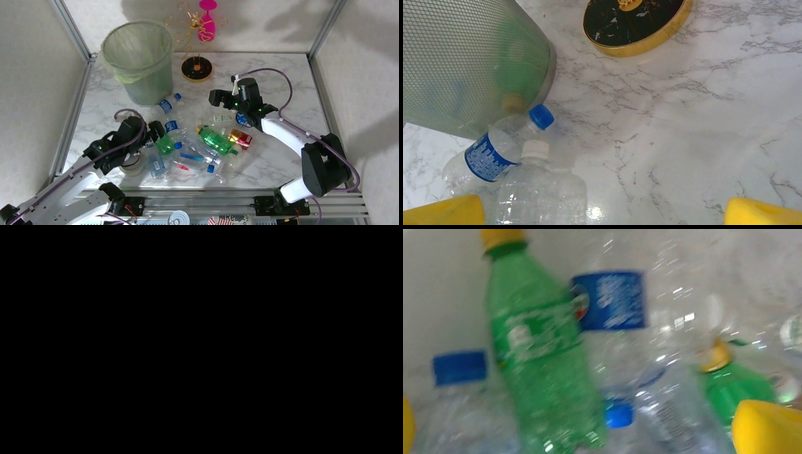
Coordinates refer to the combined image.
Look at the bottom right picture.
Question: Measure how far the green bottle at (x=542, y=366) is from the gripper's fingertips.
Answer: 3.7 in

